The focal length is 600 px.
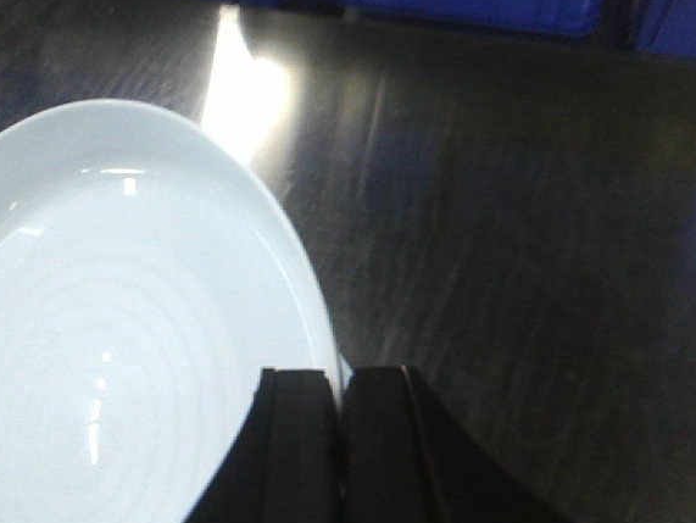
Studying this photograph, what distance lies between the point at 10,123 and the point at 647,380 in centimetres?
37.3

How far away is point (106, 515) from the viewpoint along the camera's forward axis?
0.152 metres

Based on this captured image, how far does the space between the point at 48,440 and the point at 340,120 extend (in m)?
0.229

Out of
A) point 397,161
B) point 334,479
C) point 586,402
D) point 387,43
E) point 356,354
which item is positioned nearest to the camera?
point 334,479

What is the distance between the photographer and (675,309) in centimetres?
26.3

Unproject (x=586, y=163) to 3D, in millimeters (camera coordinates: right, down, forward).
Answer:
(120, -49, 305)

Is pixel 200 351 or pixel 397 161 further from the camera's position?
pixel 397 161

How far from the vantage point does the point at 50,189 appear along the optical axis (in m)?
0.174

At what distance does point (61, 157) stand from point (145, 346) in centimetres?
6.0

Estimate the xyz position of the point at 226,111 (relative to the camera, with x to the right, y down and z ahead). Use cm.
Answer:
(-7.1, -8.8, 34.9)

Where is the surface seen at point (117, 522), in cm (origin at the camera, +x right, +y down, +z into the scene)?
(-5.7, 6.5, 15.1)

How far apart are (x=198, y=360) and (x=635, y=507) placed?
176 millimetres

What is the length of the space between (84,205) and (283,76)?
211 mm

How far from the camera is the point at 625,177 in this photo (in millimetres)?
299

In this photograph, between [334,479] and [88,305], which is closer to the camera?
[334,479]

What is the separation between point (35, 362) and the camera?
0.549 feet

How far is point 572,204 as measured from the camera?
0.295m

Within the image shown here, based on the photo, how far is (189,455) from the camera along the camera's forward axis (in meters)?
0.150

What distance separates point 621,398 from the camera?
0.247 m

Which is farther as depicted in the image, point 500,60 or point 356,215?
point 500,60

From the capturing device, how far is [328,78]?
0.351 m

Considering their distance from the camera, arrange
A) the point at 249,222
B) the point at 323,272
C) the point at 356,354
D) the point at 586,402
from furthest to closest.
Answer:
1. the point at 323,272
2. the point at 356,354
3. the point at 586,402
4. the point at 249,222

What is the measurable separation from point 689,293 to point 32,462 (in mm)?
257
